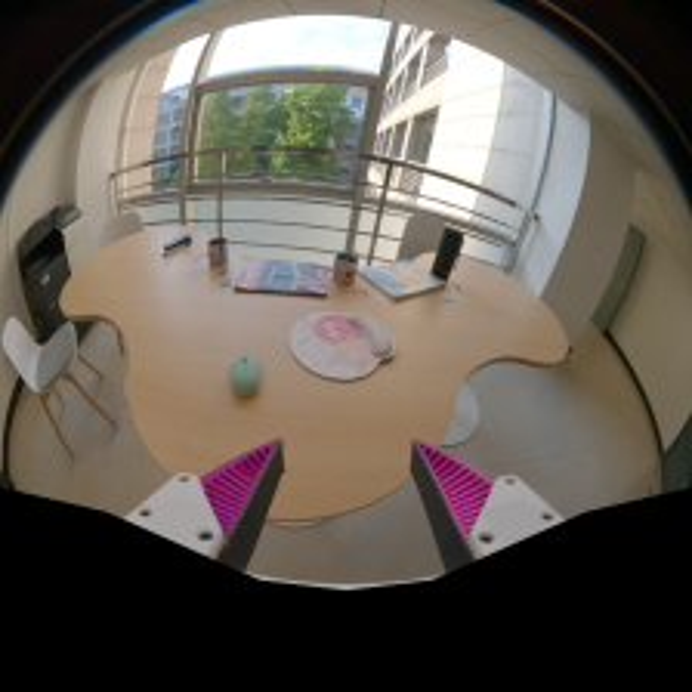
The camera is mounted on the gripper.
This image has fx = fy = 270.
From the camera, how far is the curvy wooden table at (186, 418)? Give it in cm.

41.2 cm

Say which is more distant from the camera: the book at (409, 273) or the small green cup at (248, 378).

the book

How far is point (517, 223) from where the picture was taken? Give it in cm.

191.7 cm

